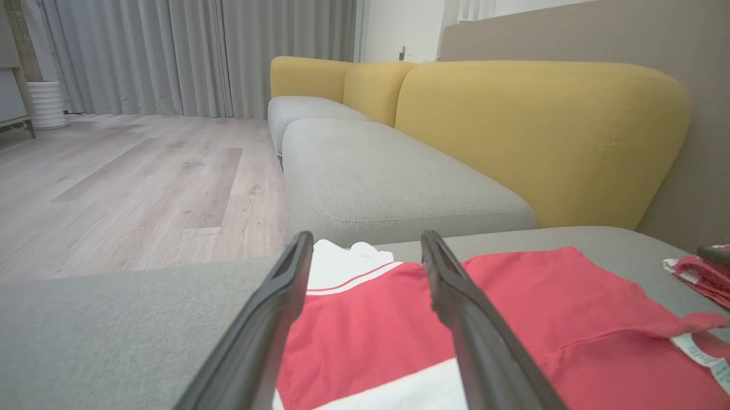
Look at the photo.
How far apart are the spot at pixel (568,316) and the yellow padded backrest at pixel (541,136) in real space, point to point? 0.60 m
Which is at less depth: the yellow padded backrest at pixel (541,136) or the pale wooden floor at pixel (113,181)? The yellow padded backrest
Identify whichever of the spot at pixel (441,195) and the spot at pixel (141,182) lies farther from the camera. The spot at pixel (141,182)
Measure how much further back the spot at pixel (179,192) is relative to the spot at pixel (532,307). 1.04 m
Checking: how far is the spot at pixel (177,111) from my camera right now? 3.00 m
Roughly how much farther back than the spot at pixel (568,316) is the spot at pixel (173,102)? 2.68 m
